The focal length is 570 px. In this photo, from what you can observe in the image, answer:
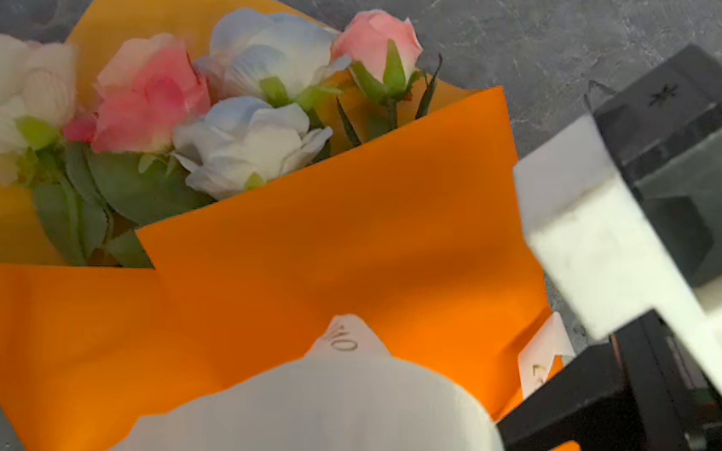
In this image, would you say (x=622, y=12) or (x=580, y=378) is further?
(x=622, y=12)

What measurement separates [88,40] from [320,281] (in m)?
0.210

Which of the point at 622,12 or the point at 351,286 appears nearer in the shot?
the point at 351,286

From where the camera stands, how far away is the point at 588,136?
100mm

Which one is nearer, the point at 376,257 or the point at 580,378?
the point at 580,378

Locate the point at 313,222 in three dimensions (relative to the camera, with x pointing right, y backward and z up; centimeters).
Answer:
(-2.2, -33.4, 0.2)

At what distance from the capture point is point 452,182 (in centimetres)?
36.0

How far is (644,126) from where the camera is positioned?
0.291 ft

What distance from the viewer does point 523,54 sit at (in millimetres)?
479

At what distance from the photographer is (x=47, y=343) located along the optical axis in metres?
0.302

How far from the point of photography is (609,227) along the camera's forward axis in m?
0.089

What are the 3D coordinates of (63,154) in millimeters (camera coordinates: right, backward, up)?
(-153, -352, 37)

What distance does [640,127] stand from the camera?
0.089 metres

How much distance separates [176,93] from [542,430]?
26.8cm

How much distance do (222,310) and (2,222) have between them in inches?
5.24

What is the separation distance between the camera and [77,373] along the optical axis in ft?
0.992

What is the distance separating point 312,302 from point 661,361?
0.212m
